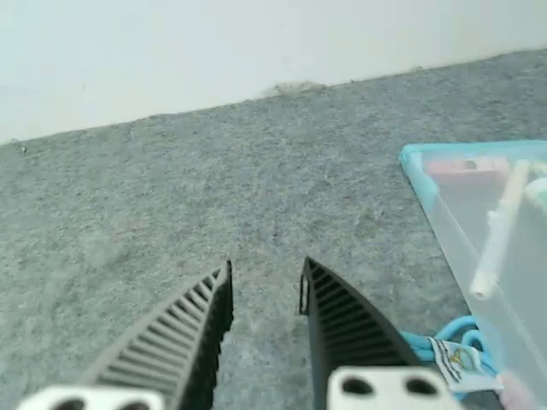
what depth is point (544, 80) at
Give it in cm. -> Maybe 32.3 cm.
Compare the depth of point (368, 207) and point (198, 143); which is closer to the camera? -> Point (368, 207) sits closer.
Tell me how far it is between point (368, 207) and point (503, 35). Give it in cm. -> About 26.4 cm apart.
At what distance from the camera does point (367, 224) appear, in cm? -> Close to 25.0 cm.
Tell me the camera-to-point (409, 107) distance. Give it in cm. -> 33.1 cm.
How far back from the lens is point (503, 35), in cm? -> Somewhere near 38.0 cm.
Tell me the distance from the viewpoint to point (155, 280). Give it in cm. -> Its depth is about 24.5 cm.
